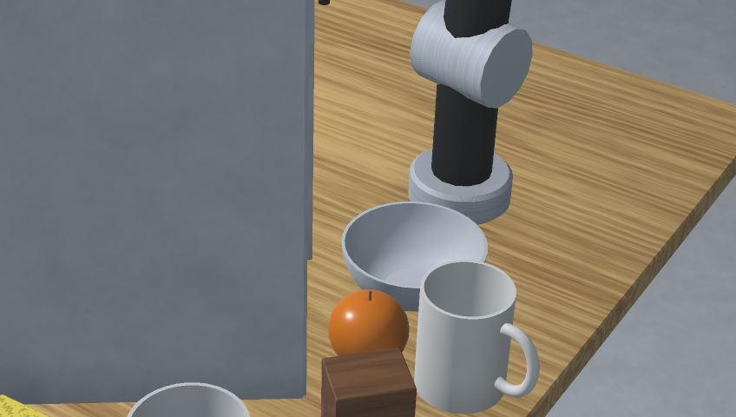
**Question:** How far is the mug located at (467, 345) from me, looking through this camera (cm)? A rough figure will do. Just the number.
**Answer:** 110

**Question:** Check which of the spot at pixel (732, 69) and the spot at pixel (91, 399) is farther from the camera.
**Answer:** spot at pixel (732, 69)

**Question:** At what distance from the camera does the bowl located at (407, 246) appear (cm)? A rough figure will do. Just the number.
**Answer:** 130

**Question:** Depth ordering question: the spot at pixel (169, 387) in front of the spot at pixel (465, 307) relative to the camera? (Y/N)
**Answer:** Y.

